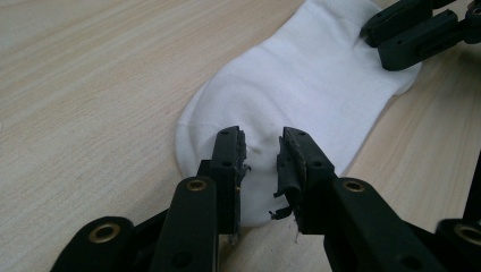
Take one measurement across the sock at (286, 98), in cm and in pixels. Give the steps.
Actual size ≈ 8.2 cm
Opposite edges: (248, 51), (344, 169)
Apparent size = √((344 - 248)² + (169 - 51)²) = 152 px
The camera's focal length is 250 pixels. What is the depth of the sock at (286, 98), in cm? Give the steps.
Depth = focal length × actual size / apparent size = 250 × 8.2 / 152 = 13.5 cm
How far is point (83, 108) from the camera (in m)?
0.11
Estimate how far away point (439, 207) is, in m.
0.14
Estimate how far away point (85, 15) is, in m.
0.14
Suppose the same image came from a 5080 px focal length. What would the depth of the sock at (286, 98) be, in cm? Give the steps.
Depth = focal length × actual size / apparent size = 5080 × 8.2 / 152 = 274.1 cm
